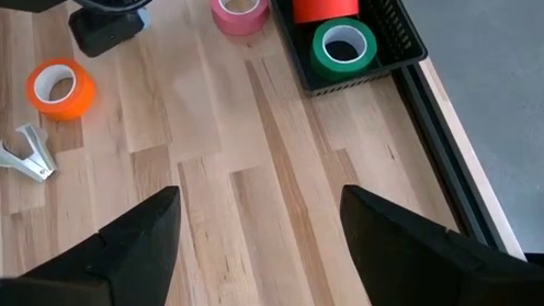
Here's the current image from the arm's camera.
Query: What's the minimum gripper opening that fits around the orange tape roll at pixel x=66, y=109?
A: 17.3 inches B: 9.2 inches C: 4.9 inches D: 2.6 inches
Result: D
